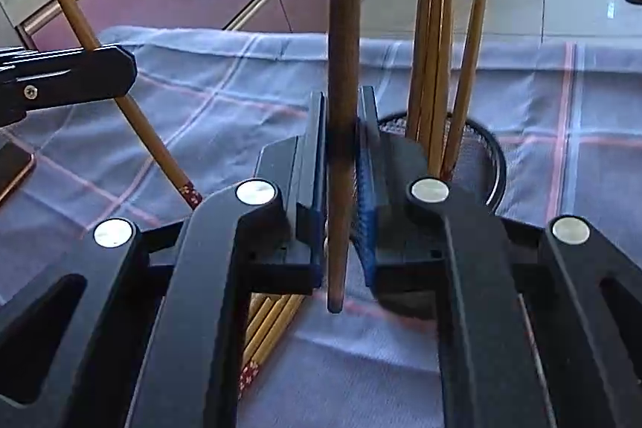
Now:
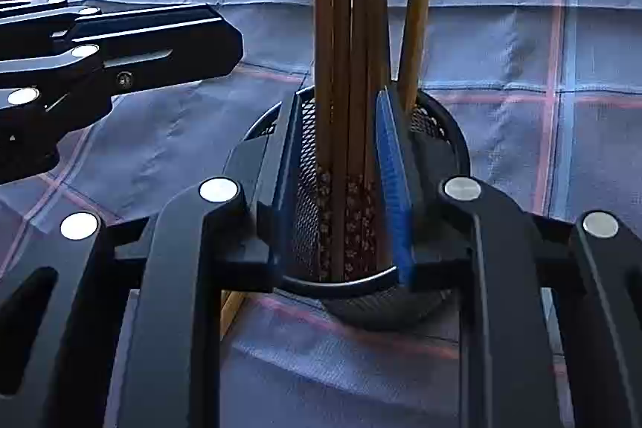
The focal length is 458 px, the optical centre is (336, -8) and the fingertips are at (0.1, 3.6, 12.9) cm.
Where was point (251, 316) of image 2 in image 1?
[313, 310]
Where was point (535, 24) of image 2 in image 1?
[549, 84]
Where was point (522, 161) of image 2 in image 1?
[538, 187]
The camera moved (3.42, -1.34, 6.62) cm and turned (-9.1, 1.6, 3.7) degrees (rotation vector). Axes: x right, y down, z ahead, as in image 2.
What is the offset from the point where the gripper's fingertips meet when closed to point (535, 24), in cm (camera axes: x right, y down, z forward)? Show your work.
Match in image 1: (549, 84)
Lens distortion: too large to triangulate
Depth ≈ 28.3 cm
Right of the camera ≈ 13.2 cm
Down from the camera ≈ 2.1 cm
Offset = (right, down, depth) - fingertips = (13.2, 2.1, 28.3) - (0.1, 3.6, 12.9) = (13.1, -1.5, 15.4) cm
Between the fingers? no
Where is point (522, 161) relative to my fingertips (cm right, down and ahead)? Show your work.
Match in image 1: (538, 187)
Lens distortion: too large to triangulate
Depth ≈ 22.0 cm
Right of the camera ≈ 10.0 cm
Down from the camera ≈ 9.1 cm
Offset = (right, down, depth) - fingertips = (10.0, 9.1, 22.0) - (0.1, 3.6, 12.9) = (9.9, 5.5, 9.1) cm
Between the fingers? no
